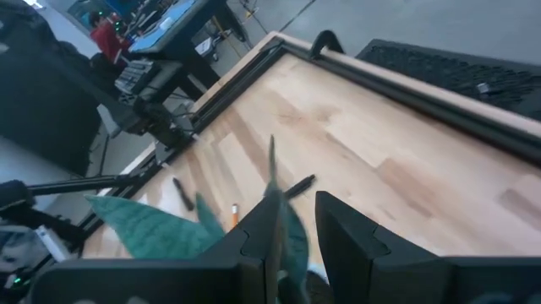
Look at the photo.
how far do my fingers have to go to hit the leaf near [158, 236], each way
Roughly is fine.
0.09 m left, 0.06 m down and 0.06 m forward from the fingertips.
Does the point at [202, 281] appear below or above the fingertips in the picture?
In the picture, the point at [202, 281] is below the fingertips.
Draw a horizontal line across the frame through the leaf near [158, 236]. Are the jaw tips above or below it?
The jaw tips appear above the leaf near [158, 236] in the frame.
